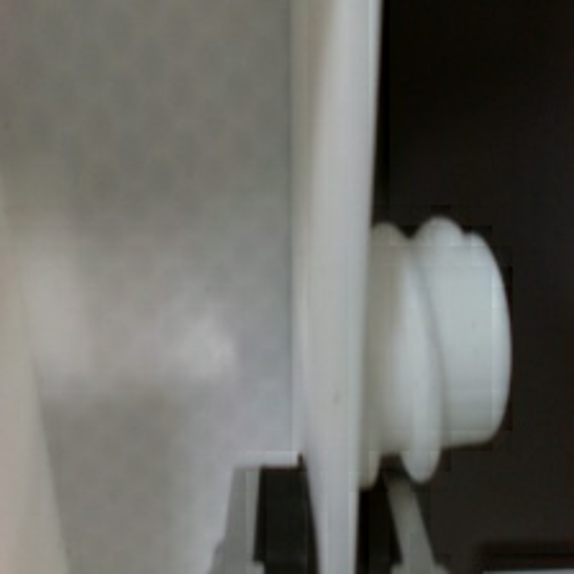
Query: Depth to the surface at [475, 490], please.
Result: around 12.0 cm
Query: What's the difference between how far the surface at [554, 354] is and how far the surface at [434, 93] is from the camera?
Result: around 2.1 cm
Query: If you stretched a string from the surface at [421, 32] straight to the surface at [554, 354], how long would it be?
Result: around 6.6 cm
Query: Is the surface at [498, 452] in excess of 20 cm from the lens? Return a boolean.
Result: false
